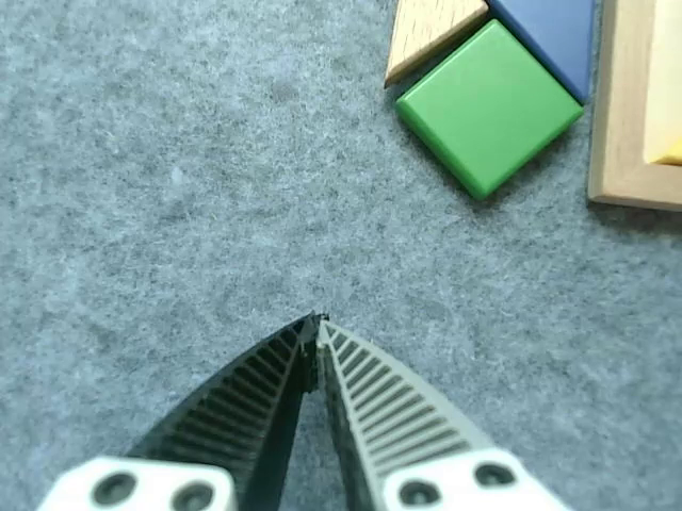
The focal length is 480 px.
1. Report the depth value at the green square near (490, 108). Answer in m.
0.127 m
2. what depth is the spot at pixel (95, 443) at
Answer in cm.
13.3 cm
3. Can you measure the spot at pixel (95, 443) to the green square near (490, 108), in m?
0.140 m
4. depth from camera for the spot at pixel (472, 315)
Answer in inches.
5.2 in
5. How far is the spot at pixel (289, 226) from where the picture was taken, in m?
0.136 m
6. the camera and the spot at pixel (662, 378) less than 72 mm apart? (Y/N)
N
